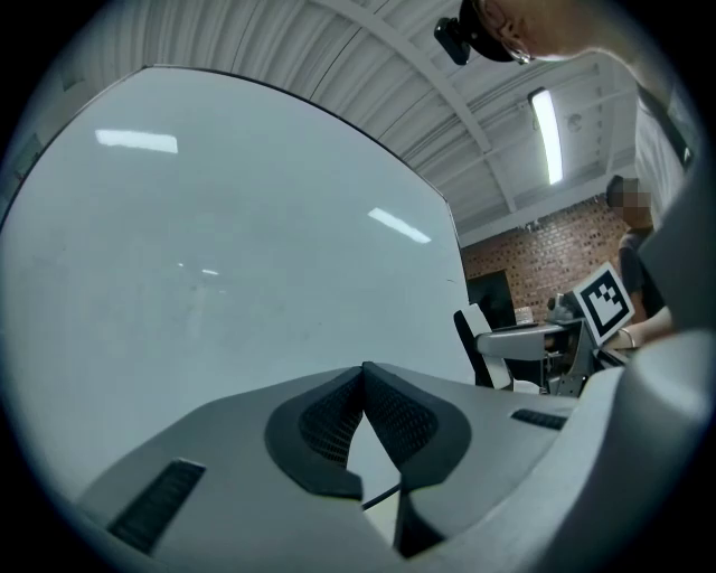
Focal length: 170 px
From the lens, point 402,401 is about 6.9 centimeters away.
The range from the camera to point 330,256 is 23.4 centimeters.
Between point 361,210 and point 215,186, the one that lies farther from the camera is point 361,210.
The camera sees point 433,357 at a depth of 32.9 centimeters.
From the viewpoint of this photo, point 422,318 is 33.1 centimeters away.
